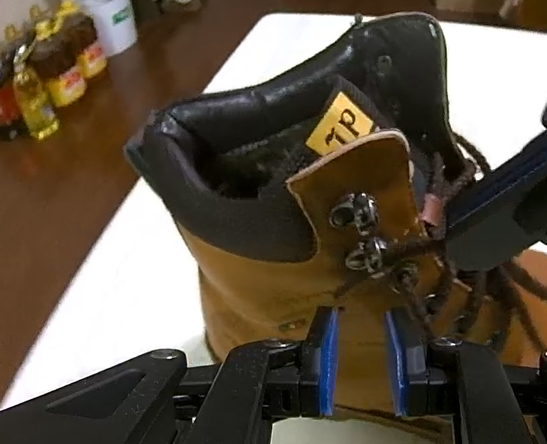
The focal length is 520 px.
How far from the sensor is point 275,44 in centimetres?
58.5

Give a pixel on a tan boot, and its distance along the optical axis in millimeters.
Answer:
[315,236], 158 millimeters

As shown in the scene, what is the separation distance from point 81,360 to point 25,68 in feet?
5.328

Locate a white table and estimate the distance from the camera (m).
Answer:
(282, 34), 0.601 m

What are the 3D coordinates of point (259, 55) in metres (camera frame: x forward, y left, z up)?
(0.571, 0.019, 0.188)

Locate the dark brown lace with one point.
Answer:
(467, 282)

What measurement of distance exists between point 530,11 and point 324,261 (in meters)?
1.312

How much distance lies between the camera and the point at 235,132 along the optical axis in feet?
0.662

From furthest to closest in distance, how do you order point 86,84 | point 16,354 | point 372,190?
point 86,84 → point 16,354 → point 372,190

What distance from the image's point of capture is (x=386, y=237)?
0.158 metres

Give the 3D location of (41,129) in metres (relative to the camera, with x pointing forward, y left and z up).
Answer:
(1.740, 0.855, 0.320)

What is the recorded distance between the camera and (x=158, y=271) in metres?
0.378

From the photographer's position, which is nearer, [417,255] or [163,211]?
[417,255]

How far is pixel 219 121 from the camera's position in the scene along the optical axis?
0.201m

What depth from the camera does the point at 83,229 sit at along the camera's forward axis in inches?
55.12

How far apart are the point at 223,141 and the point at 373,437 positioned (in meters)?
0.189

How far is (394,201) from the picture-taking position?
0.153 m

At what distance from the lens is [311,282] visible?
0.170 meters

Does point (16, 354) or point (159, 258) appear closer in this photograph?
point (159, 258)

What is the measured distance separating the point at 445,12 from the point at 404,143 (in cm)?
217.3
